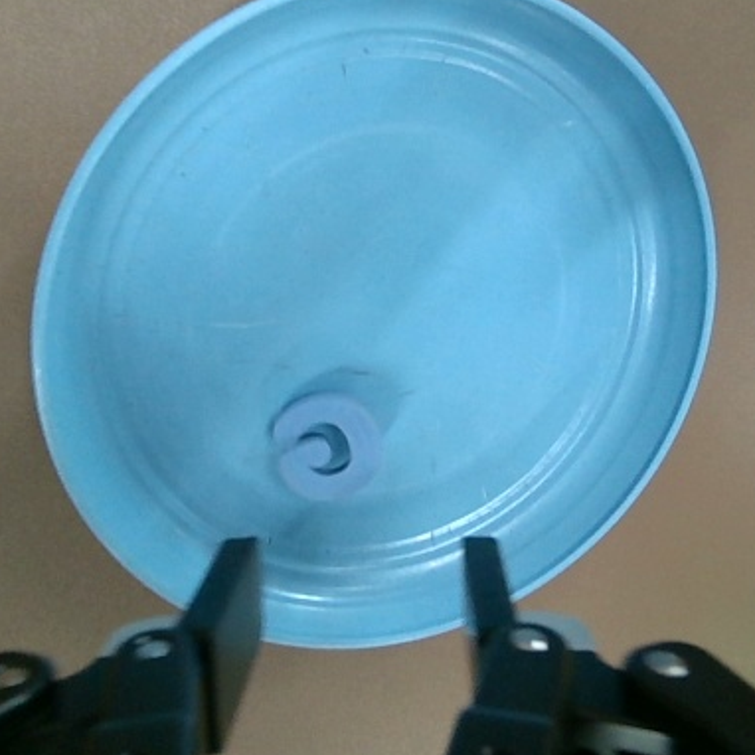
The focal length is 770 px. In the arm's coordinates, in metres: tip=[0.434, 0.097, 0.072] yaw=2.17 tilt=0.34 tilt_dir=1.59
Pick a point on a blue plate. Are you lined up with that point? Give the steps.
Blue plate: pixel (398, 206)
Where the gripper would land: (303, 430)
Offset right in the picture ~ 0.032 m
Offset up in the picture ~ 0.065 m
Picture right, in the arm's axes = (cos(yaw), sin(yaw)) = (cos(2.17), sin(2.17)) = (-0.564, 0.826)
Picture up, in the arm's axes = (-sin(yaw), cos(yaw)) = (-0.826, -0.564)
Move = offset right * picture right + offset up * picture up = 0.032 * (-0.564, 0.826) + 0.065 * (-0.826, -0.564) = (-0.072, -0.010) m
Goal = tip + move = (0.434, 0.097) + (-0.072, -0.010) = (0.362, 0.087) m
Length of the move = sqrt((-0.072)**2 + (-0.010)**2) = 0.073 m
Lined up (within 0.02 m)? 0.073 >= 0.02, so no
